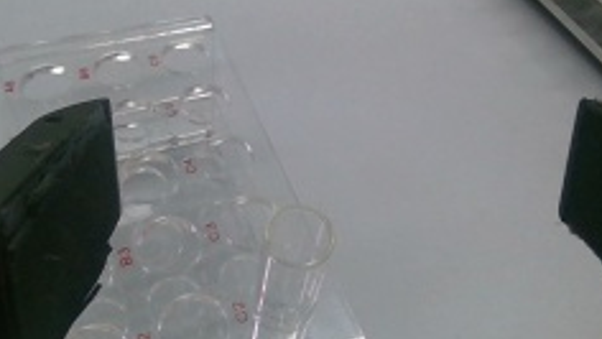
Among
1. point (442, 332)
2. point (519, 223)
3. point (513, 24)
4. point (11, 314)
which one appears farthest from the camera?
point (513, 24)

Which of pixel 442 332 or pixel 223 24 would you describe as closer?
pixel 442 332

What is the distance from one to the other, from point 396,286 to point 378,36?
0.157 m

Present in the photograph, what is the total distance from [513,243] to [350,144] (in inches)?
3.35

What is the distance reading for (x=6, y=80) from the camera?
179 millimetres

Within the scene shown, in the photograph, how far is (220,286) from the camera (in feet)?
0.485

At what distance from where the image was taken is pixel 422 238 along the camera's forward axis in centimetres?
24.4

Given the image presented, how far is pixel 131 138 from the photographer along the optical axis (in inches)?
6.79

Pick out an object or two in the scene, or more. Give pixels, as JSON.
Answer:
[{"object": "clear plastic tray", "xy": [164, 197]}]

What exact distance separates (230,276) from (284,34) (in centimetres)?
19.8

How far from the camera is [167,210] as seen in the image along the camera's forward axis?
0.159 meters

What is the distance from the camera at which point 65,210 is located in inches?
2.99

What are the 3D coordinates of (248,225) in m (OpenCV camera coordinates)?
(-0.015, 0.016, 0.160)

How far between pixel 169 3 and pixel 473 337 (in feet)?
0.786

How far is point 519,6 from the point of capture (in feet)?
1.176

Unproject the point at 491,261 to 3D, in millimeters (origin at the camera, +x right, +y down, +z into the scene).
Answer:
(80, 38, 242)

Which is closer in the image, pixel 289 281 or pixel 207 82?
pixel 289 281

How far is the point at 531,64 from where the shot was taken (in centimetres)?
32.4
